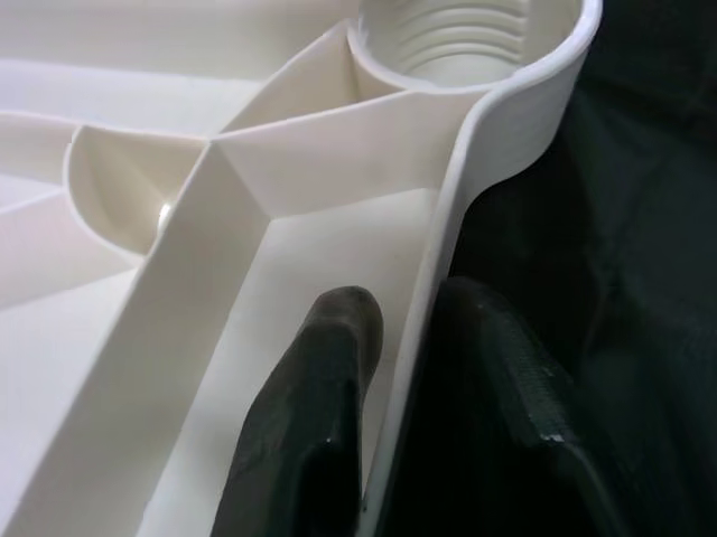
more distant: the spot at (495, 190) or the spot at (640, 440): the spot at (495, 190)
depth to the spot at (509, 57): 131mm
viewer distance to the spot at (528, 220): 114mm
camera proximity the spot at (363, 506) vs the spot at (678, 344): the spot at (363, 506)
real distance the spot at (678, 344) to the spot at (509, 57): 90mm
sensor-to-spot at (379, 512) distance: 67mm
